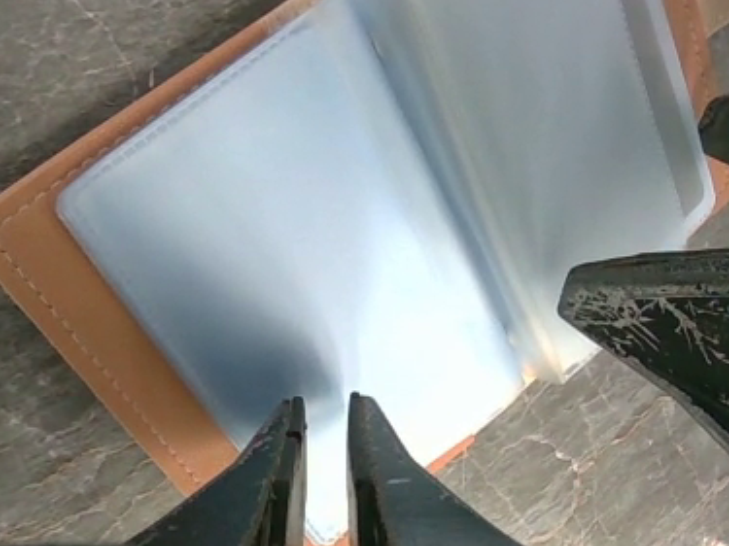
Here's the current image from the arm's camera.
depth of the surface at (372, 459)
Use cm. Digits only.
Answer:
10.9
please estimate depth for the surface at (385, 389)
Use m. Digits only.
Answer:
0.157
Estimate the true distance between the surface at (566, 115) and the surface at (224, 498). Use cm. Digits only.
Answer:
10.8
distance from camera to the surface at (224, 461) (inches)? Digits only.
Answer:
5.6
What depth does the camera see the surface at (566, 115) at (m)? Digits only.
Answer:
0.161
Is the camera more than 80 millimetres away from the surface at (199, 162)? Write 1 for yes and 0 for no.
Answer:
1
